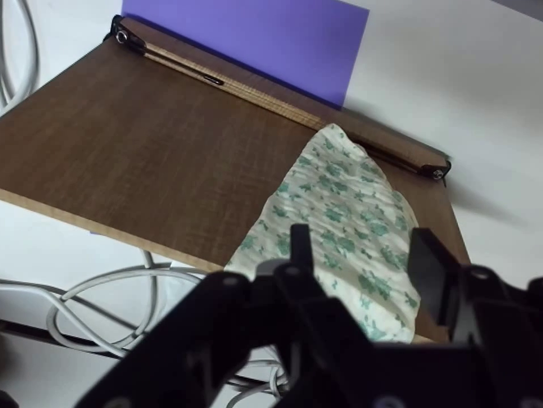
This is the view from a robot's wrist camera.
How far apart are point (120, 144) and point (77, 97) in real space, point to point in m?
approx. 0.06 m
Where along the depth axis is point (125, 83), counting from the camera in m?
approx. 0.38 m
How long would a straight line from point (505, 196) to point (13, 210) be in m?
approx. 0.62 m
